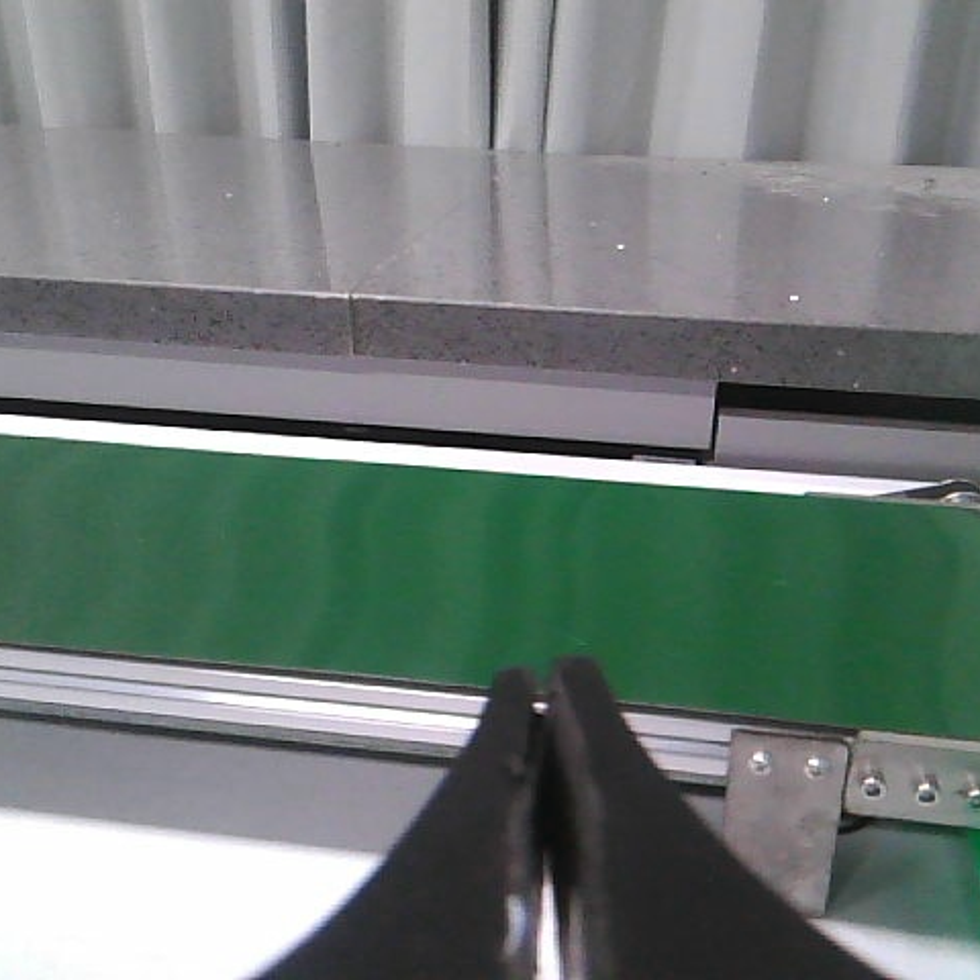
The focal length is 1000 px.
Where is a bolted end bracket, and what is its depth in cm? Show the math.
Position in the image: (785, 776)
Edge pixels: (725, 817), (839, 828)
Size in the image = sqrt((839 - 725)^2 + (828 - 817)^2) = 115 px
Physical size ≈ 3.3 cm
Depth = focal length * physical size / size in the image = 1000 * 3.3 / 115 = 28.7 cm
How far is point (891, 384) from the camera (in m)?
0.57
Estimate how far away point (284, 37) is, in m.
1.21
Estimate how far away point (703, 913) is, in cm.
6.7
